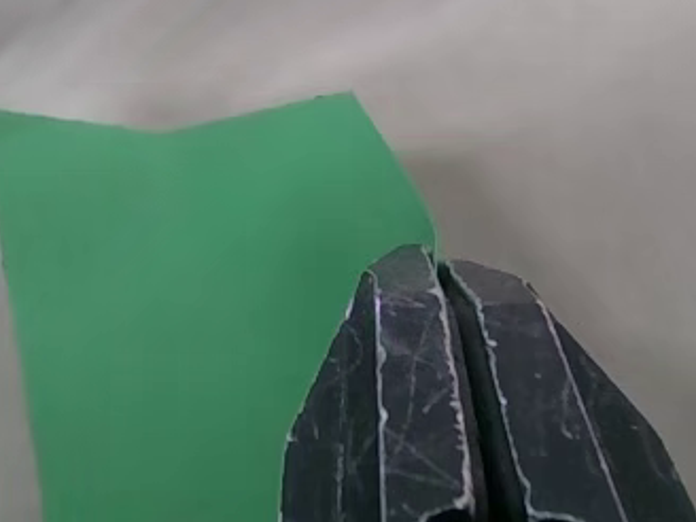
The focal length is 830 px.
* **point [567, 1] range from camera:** 6.2in
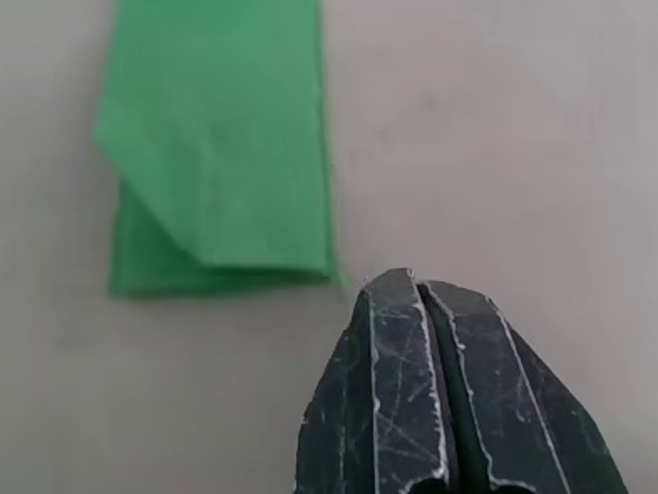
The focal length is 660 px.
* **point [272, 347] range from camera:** 3.8in
